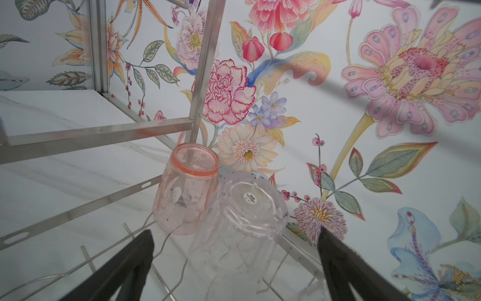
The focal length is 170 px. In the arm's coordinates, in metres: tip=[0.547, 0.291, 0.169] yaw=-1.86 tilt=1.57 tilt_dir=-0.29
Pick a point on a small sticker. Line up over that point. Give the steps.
Small sticker: at (249, 198)
Going straight down, the gripper lands: below the picture
Gap right in the picture ≈ 0.021 m
Gap up in the picture ≈ 0.053 m
Picture right, in the arm's axes = (cos(yaw), sin(yaw)) = (cos(-1.86), sin(-1.86)) = (-0.285, -0.958)
Picture up, in the arm's axes = (-sin(yaw), cos(yaw)) = (0.958, -0.285)
Move = gap right × picture right + gap up × picture up = 0.021 × (-0.285, -0.958) + 0.053 × (0.958, -0.285) = (0.045, -0.035) m
Goal = tip + move = (0.547, 0.291) + (0.045, -0.035) = (0.592, 0.256) m
Distance to move = √(0.045² + (-0.035)²) = 0.057 m
Lined up already (within 0.02 m)? 0.057 ≥ 0.02, so no
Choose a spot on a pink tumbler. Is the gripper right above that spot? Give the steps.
Pink tumbler: at (188, 185)
Going straight down, the gripper lands: below the picture
Gap right in the picture ≈ -0.035 m
Gap up in the picture ≈ 0.076 m
Picture right, in the arm's axes = (cos(yaw), sin(yaw)) = (cos(-1.86), sin(-1.86)) = (-0.285, -0.958)
Picture up, in the arm's axes = (-sin(yaw), cos(yaw)) = (0.958, -0.285)
Move = gap right × picture right + gap up × picture up = -0.035 × (-0.285, -0.958) + 0.076 × (0.958, -0.285) = (0.083, 0.012) m
Goal = tip + move = (0.547, 0.291) + (0.083, 0.012) = (0.630, 0.303) m
Distance to move = √(0.083² + 0.012²) = 0.084 m
Lined up (within 0.02 m)? 0.084 ≥ 0.02, so no
